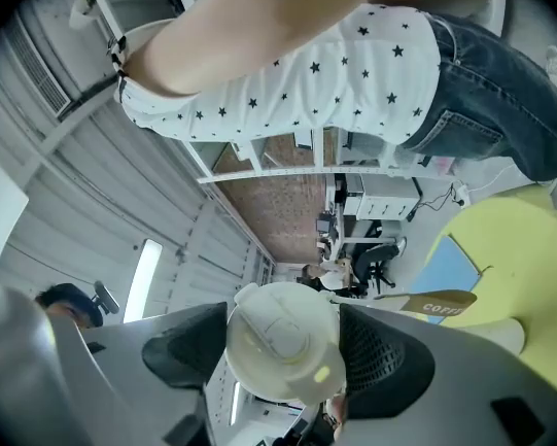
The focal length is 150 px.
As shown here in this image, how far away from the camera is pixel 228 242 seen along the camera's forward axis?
3.332 m

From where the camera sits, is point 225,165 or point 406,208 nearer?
point 406,208

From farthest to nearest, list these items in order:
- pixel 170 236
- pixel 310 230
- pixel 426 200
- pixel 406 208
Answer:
pixel 310 230 → pixel 170 236 → pixel 406 208 → pixel 426 200

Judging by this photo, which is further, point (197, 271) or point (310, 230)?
point (310, 230)

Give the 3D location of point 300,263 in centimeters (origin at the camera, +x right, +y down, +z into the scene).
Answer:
(74.3, 138.3, 520.0)

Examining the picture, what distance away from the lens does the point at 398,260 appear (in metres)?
1.611

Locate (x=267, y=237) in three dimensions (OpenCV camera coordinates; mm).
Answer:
(-277, 350, 3758)

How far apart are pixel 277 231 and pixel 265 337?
3.319 metres

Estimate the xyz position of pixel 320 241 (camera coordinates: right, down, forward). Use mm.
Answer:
(936, 408, 3349)

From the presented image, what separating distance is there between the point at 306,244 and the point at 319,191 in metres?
1.916

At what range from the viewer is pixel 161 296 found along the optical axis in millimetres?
1673

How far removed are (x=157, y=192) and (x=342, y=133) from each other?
2.120 metres

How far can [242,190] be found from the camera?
2361 millimetres

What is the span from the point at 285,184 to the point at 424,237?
1757 mm

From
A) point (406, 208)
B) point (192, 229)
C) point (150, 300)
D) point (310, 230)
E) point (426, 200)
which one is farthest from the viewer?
point (310, 230)

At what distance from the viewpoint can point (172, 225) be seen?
1.959 meters

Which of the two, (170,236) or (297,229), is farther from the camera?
(297,229)

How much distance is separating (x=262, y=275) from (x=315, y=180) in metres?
3.740

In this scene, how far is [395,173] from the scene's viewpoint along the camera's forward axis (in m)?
0.871

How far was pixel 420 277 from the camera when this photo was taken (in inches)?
13.74

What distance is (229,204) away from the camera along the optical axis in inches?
104.67

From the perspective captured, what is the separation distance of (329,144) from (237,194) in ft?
5.221

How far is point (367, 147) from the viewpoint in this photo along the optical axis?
2.618 feet
